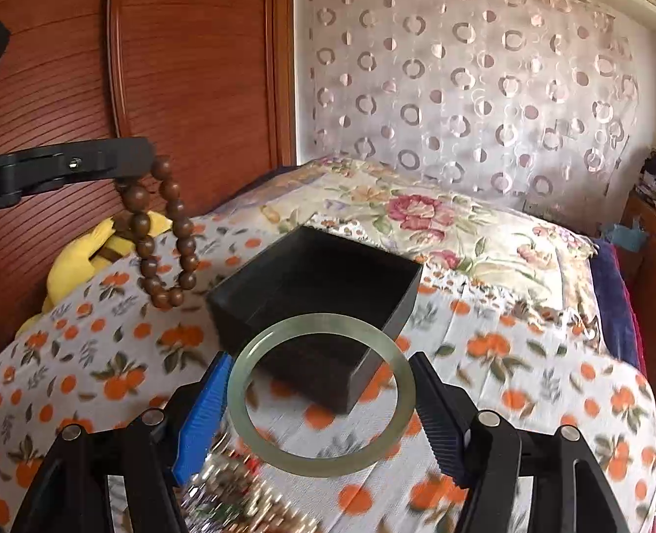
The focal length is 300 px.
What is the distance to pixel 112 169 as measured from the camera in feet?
0.340

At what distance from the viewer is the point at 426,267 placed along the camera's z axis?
782 millimetres

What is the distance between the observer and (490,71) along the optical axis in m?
1.361

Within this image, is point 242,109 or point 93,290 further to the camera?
point 242,109

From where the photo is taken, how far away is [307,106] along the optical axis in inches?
81.95

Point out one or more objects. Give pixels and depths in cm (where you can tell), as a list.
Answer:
- open black box (318,294): 28.7 cm
- pale green jade bangle (323,394)
- orange-print cloth (519,392): 19.7 cm
- bracelet (165,239)
- wooden wardrobe (175,72): 73.5 cm

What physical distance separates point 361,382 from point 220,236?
0.957 ft

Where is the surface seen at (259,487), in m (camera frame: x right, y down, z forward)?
(-0.040, 0.129, 0.139)

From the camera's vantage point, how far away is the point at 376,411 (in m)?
0.196

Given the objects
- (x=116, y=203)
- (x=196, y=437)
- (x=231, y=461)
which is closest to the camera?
(x=196, y=437)

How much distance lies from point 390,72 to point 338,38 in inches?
18.03

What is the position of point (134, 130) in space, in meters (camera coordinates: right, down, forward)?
(-0.565, -0.411, 0.694)

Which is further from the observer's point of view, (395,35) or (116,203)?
(395,35)

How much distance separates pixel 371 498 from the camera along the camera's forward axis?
0.144 m

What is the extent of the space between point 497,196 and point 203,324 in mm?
2022

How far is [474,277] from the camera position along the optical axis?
76.0cm

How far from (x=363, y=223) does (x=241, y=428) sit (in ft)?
3.074

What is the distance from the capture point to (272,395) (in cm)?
20.8
